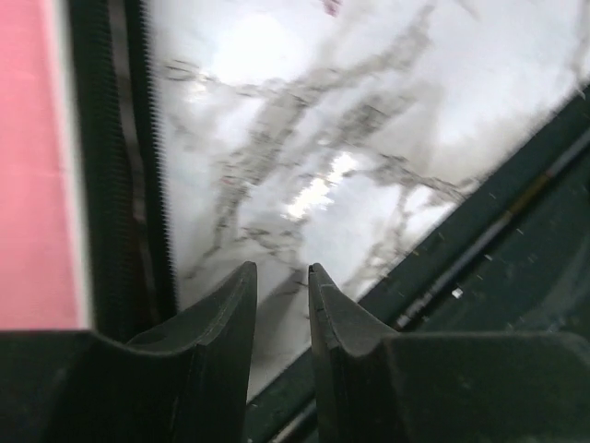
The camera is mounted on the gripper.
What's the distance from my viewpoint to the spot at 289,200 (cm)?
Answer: About 15.4 centimeters.
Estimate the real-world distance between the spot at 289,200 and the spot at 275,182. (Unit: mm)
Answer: About 10 millimeters apart.
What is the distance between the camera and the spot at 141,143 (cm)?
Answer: 13.5 centimeters from the camera.
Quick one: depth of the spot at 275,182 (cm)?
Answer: I'd say 15.1 centimeters.
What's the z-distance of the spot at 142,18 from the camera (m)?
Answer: I'd estimate 0.130 meters.
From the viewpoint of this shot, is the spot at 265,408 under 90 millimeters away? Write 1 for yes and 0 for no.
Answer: 0
